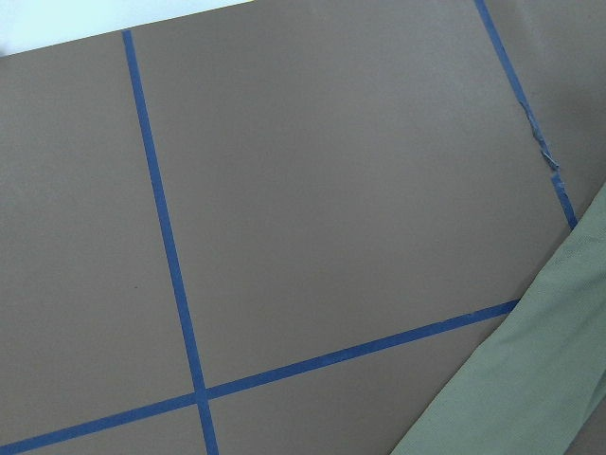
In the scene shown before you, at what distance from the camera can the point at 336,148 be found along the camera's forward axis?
459mm

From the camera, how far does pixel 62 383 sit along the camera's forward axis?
0.399m

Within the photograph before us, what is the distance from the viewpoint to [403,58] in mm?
486

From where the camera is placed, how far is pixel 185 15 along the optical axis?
0.492 metres

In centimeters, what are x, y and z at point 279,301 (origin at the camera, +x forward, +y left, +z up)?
(42.1, 2.3, -6.9)

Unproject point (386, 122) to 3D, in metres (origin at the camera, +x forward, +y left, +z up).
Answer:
(0.467, -0.088, 0.114)

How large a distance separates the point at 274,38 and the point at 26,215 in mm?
316

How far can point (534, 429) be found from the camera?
39.8 cm

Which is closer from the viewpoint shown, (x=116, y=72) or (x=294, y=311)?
(x=294, y=311)

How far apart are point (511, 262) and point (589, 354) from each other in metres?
0.109

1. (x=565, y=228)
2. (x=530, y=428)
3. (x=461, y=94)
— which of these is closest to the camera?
(x=530, y=428)

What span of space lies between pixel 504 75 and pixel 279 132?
25.6 centimetres

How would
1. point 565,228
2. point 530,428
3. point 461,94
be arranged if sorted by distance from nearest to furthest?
point 530,428 → point 565,228 → point 461,94

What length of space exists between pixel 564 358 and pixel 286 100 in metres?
0.374

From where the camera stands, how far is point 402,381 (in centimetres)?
40.7

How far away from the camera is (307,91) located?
0.474 metres

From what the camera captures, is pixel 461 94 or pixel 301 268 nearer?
pixel 301 268

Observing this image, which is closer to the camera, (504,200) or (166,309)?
(166,309)

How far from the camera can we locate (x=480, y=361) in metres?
0.411

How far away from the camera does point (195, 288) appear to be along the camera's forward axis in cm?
42.2

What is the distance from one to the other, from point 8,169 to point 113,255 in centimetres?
14.5

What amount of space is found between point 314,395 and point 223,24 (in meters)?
0.403

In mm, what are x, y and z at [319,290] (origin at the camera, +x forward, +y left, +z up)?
(425, -15, -58)
